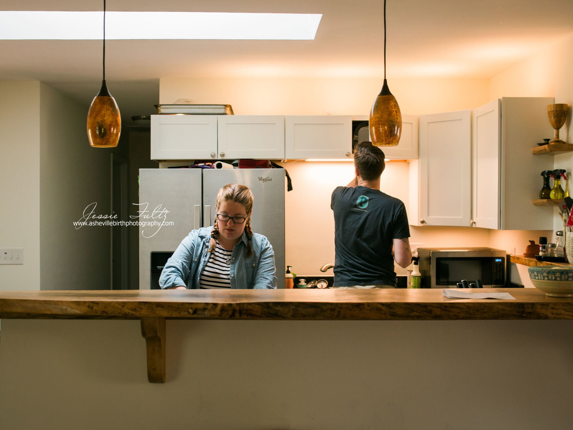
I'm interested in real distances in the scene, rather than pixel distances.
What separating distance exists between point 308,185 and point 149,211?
1.27 metres

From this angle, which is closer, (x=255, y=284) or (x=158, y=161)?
(x=255, y=284)

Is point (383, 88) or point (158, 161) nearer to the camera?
point (383, 88)

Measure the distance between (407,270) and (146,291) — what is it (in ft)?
8.19

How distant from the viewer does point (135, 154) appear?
5578 mm

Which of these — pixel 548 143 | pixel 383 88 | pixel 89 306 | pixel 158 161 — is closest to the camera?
pixel 89 306

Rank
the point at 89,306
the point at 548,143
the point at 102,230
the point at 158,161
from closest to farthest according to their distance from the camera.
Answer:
the point at 89,306 → the point at 548,143 → the point at 158,161 → the point at 102,230

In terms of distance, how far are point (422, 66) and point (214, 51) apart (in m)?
1.52

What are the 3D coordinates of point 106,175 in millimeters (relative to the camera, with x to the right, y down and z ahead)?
(-2125, -464, 4951)

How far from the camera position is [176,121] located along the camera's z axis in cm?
302

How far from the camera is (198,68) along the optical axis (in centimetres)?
312

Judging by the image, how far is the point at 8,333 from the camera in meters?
1.33

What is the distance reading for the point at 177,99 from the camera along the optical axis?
3.16m

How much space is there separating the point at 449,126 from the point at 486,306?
2.24 meters

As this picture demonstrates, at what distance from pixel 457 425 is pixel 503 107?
210 cm

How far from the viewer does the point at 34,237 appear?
3.33 meters

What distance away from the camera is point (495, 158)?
2.75 m

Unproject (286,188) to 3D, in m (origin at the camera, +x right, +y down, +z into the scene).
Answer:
(0.00, -0.21, 3.39)

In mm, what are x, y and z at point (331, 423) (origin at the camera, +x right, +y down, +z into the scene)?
(140, 654, 1318)

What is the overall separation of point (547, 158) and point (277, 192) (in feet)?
5.76

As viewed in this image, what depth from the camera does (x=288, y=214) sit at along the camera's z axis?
3.47 m

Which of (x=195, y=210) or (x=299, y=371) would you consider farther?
(x=195, y=210)

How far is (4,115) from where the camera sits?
10.8 ft
